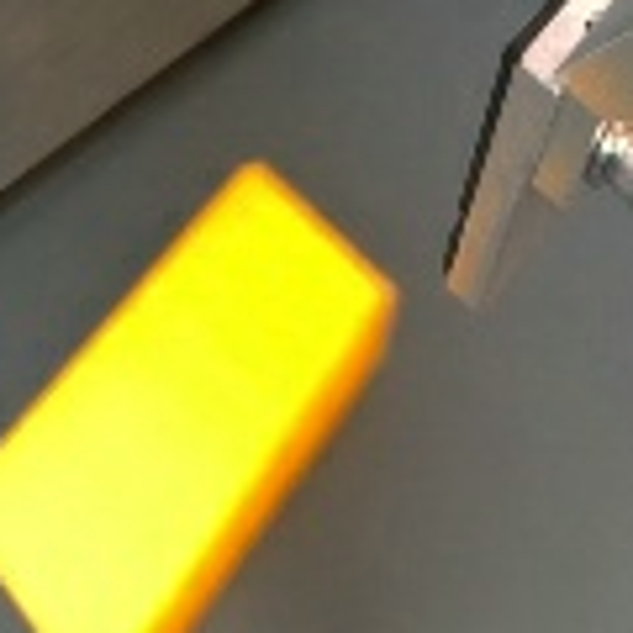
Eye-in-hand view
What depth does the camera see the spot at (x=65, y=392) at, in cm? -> Approx. 18.9 cm.
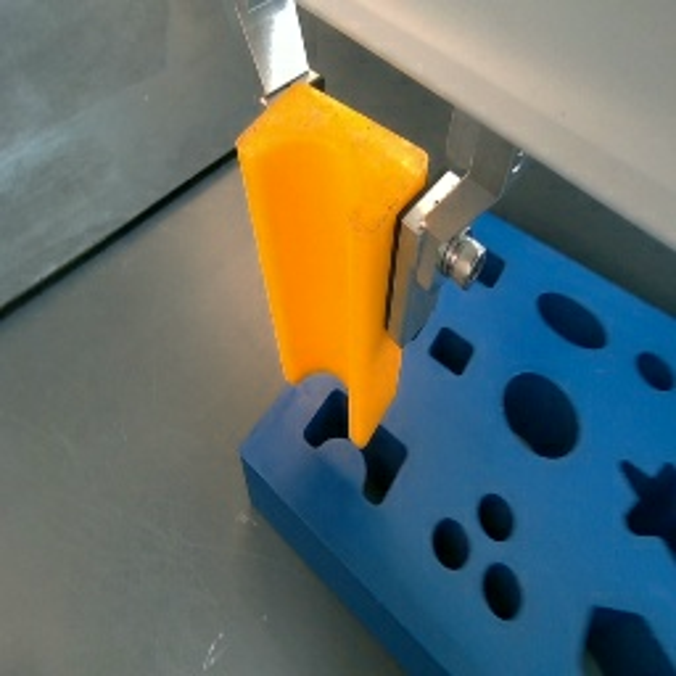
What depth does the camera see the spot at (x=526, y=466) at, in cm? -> Approx. 21.7 cm.
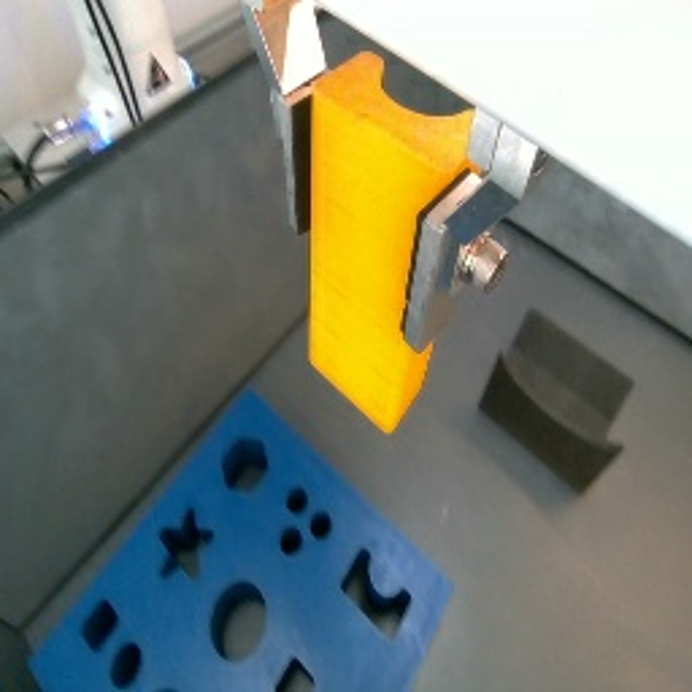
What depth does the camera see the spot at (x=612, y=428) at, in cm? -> Approx. 45.5 cm.
